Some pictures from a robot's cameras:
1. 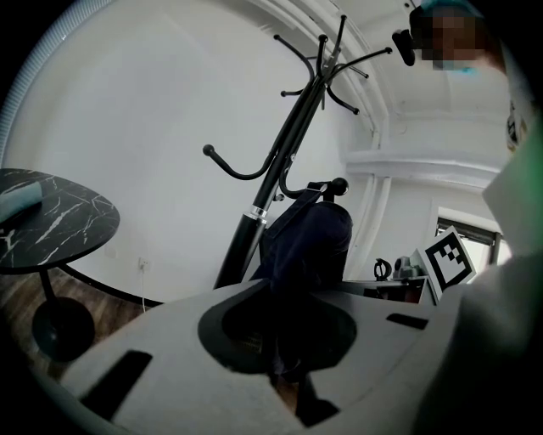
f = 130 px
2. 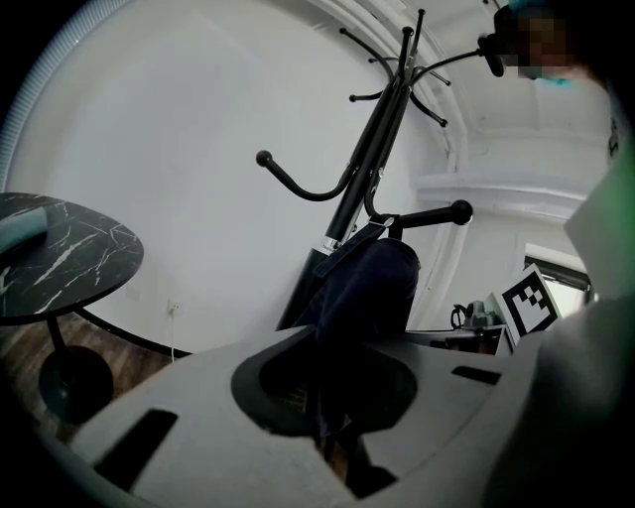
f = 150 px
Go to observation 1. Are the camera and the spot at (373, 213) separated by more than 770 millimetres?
Yes
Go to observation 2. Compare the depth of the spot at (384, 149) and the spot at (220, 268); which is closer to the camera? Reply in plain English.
It's the spot at (384, 149).
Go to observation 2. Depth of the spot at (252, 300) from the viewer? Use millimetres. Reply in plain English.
Approximately 804 millimetres.
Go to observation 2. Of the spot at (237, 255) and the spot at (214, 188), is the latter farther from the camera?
No
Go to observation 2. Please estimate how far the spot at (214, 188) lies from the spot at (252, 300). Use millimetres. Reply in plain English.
~628 millimetres
